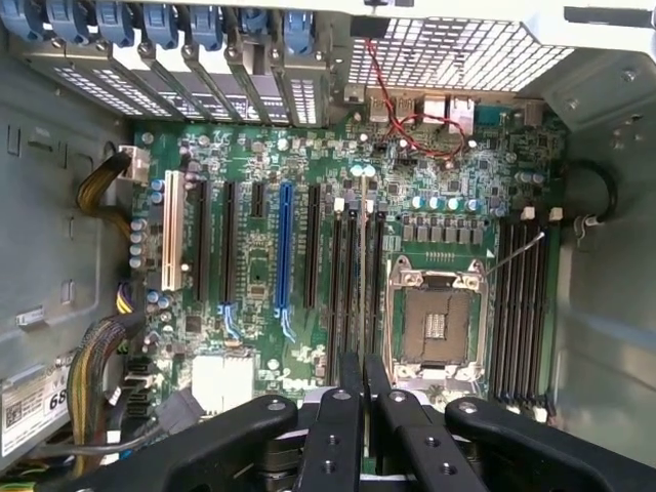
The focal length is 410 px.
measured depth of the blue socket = 29.0 centimetres.
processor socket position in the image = (436, 328)
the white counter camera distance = Not in this picture.
